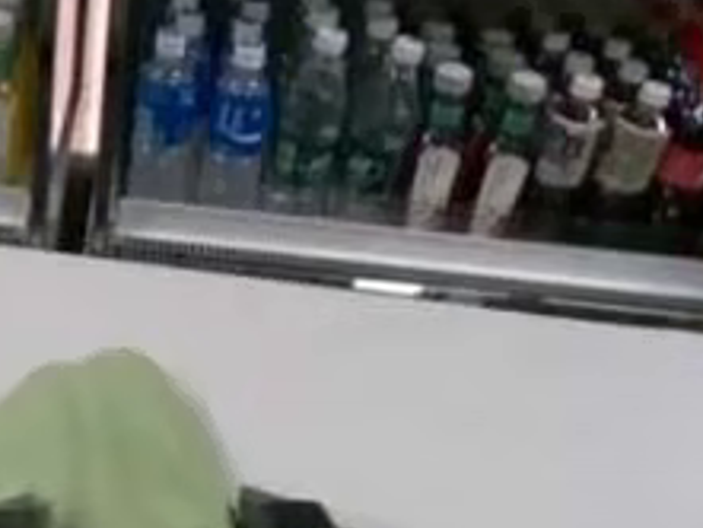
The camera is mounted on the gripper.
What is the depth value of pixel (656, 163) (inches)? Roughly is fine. 48
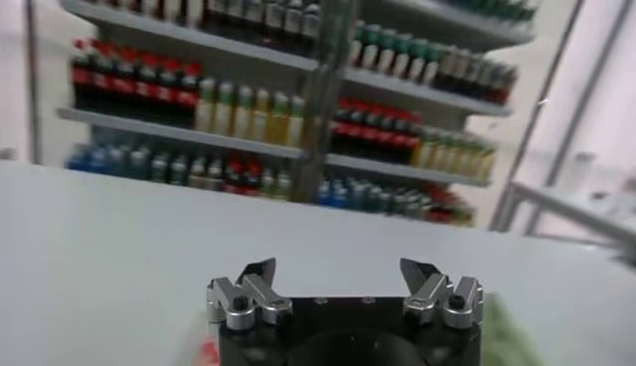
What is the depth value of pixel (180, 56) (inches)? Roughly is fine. 57
